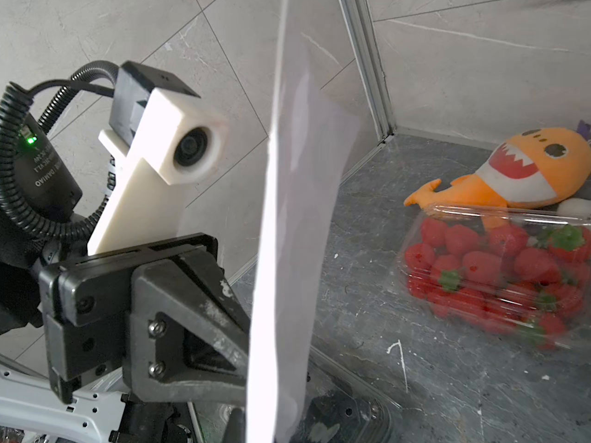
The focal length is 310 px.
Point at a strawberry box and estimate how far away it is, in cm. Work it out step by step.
Position in the image: (505, 271)
Edges: (487, 332), (519, 209)
Apparent size = √((519 − 487)² + (332 − 209)²) = 127 px
Physical size ≈ 16.2 cm
Depth = focal length × physical size ÷ apparent size = 310 × 16.2 ÷ 127 = 39.5 cm
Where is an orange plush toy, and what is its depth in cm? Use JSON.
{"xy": [539, 167], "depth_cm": 40.7}
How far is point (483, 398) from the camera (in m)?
0.359
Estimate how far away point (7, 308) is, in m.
0.203
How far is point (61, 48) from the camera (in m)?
0.491
